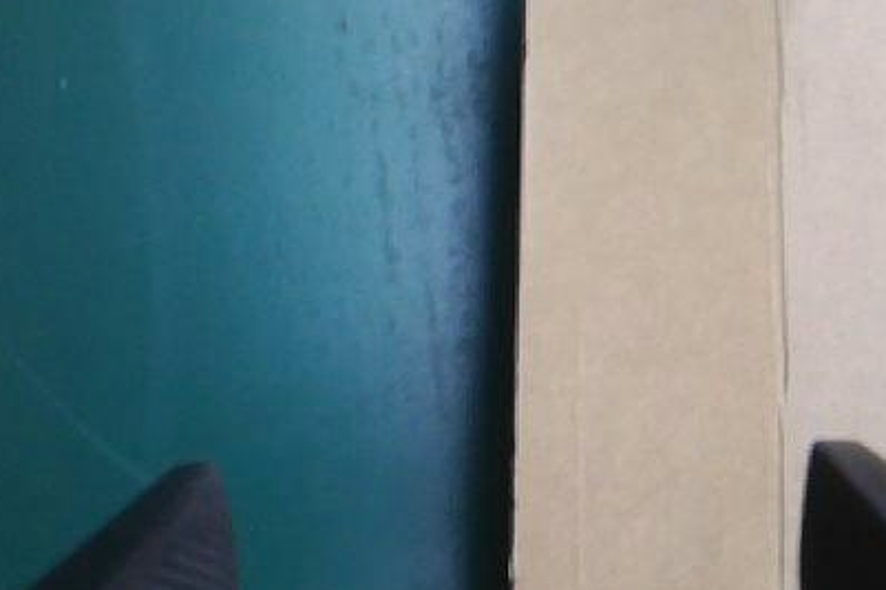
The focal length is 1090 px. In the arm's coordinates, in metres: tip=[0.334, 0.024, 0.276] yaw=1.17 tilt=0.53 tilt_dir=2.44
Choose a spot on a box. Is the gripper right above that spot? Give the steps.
Box: at (876, 78)
Where the gripper would land: (396, 450)
Gap right in the image ≈ 0.158 m
Gap up in the image ≈ 0.116 m
Image right, in the arm's axes = (cos(yaw), sin(yaw)) = (cos(1.17), sin(1.17)) = (0.390, 0.921)
Image up, in the arm's axes = (-sin(yaw), cos(yaw)) = (-0.921, 0.390)
Move = gap right × image right + gap up × image up = 0.158 × (0.390, 0.921) + 0.116 × (-0.921, 0.390) = (-0.045, 0.191) m
Goal = tip + move = (0.334, 0.024) + (-0.045, 0.191) = (0.289, 0.215) m
Length of the move = √((-0.045)² + 0.191²) = 0.196 m
Lined up (within 0.02 m)? 0.196 ≥ 0.02, so no
